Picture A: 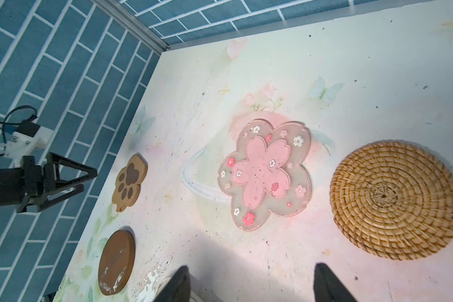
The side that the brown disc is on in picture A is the left.
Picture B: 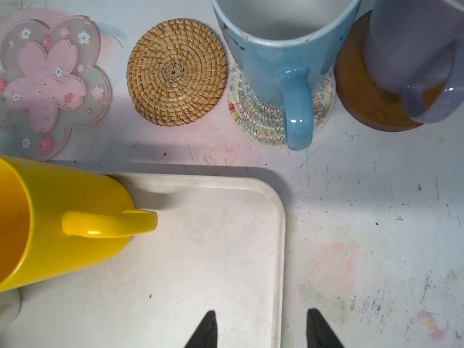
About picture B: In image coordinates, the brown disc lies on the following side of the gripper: right.
